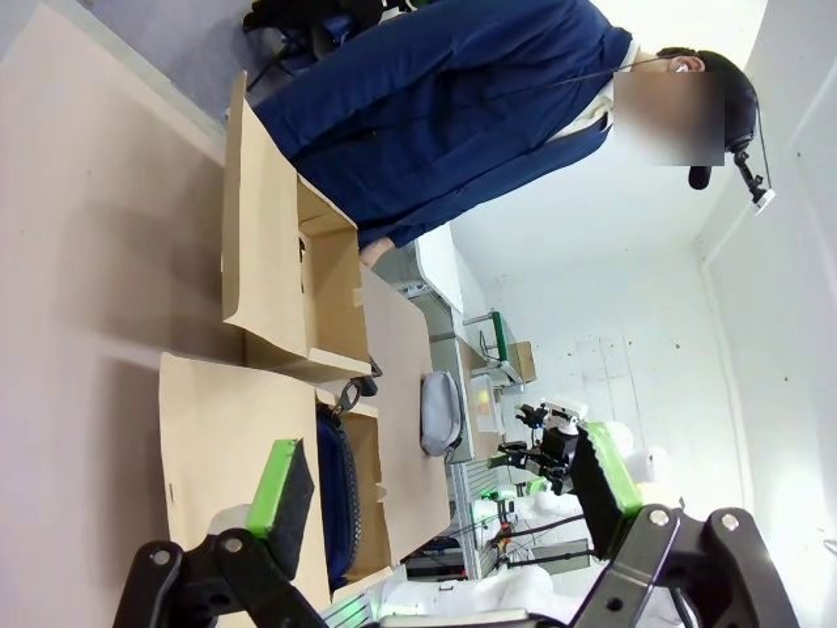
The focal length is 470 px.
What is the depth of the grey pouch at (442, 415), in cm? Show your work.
Real size ≈ 20.9 cm
Edge pixels: (442, 372), (442, 454)
Size in pixels = 454 - 372 = 82 px
Distance = focal length * real size / size in pixels = 470 * 20.9 / 82 = 119.8 cm
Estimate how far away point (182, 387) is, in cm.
35.0
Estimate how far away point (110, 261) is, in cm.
35.9
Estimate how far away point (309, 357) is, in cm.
51.4
